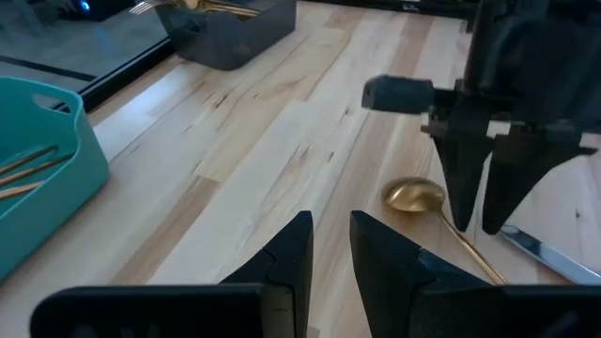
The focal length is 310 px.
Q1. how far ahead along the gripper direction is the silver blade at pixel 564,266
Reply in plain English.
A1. Something like 8.4 cm.

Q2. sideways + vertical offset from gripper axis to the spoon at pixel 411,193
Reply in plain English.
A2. To center the spoon at pixel 411,193 on the tool axis, the gripper moves 7.7 cm to the right and 4.5 cm down.

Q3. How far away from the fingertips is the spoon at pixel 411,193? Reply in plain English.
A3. It measures 15.7 cm.

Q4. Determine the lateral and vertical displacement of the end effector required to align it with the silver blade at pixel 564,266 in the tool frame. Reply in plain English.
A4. 17.7 cm to the right and 8.2 cm down, roughly.

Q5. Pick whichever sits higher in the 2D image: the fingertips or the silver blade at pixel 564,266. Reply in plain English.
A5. In the 2D image, the fingertips appear higher than the silver blade at pixel 564,266.

